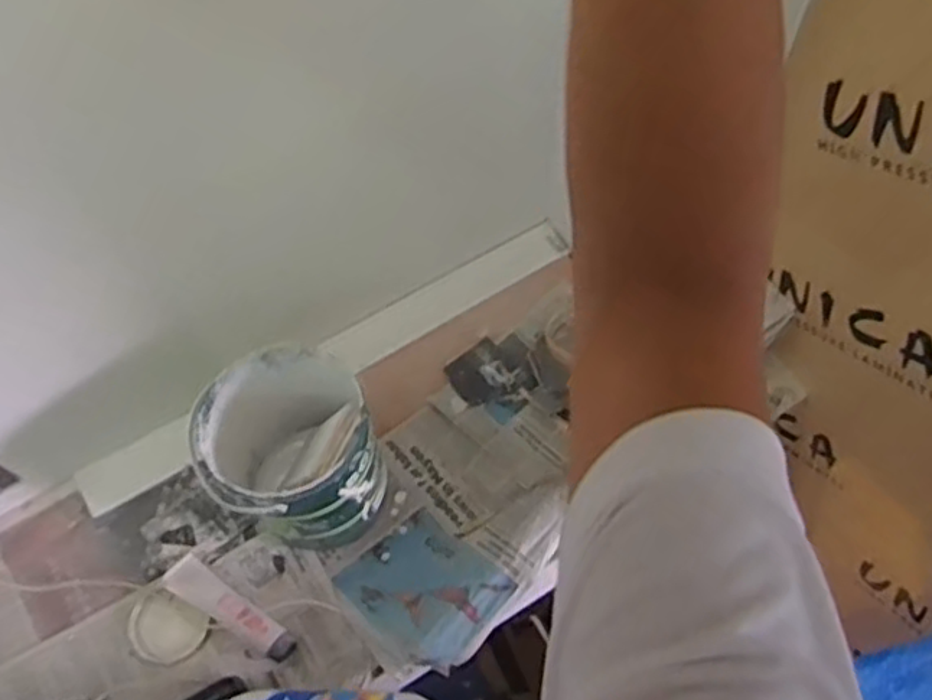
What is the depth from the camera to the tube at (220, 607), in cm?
93.7
